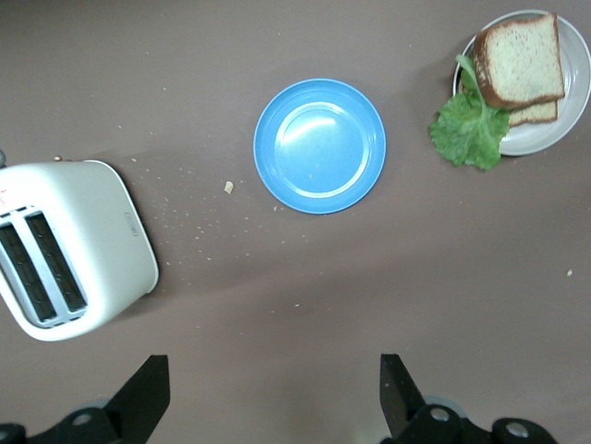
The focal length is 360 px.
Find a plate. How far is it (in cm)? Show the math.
Position in the image: (319, 134)
Opposite edges: (319, 79), (319, 213)
Size in pixels = 213 − 79 = 134 px
Physical size ≈ 19.8 cm
Distance from the camera = focal length × physical size ÷ size in pixels = 360 × 19.8 ÷ 134 = 53.2 cm
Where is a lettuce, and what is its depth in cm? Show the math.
Position in the image: (466, 133)
Opposite edges: (444, 104), (508, 129)
Size in pixels = √((508 − 444)² + (129 − 104)²) = 69 px
Physical size ≈ 9.8 cm
Distance from the camera = focal length × physical size ÷ size in pixels = 360 × 9.8 ÷ 69 = 51.1 cm
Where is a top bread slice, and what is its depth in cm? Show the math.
Position in the image: (518, 67)
Opposite edges: (513, 21), (523, 106)
Size in pixels = √((523 − 513)² + (106 − 21)²) = 86 px
Physical size ≈ 11.3 cm
Distance from the camera = focal length × physical size ÷ size in pixels = 360 × 11.3 ÷ 86 = 47.3 cm
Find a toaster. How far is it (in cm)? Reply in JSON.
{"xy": [78, 261], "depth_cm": 42.8}
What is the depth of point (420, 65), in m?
0.54
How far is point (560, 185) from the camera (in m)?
0.56
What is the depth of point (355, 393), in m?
0.63
